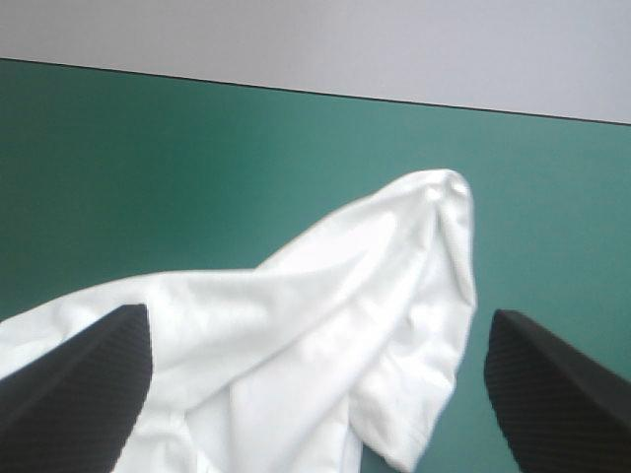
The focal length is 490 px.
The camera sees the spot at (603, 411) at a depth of 8 cm.
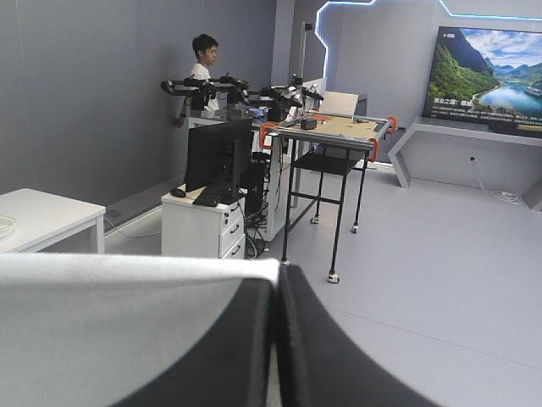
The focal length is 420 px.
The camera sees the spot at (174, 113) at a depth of 387 cm.
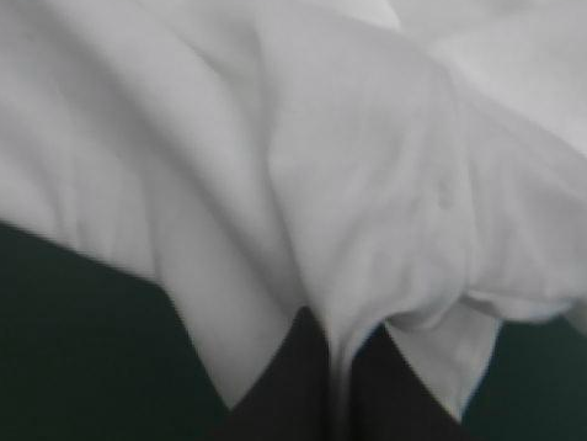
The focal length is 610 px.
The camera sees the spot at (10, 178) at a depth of 18 cm.
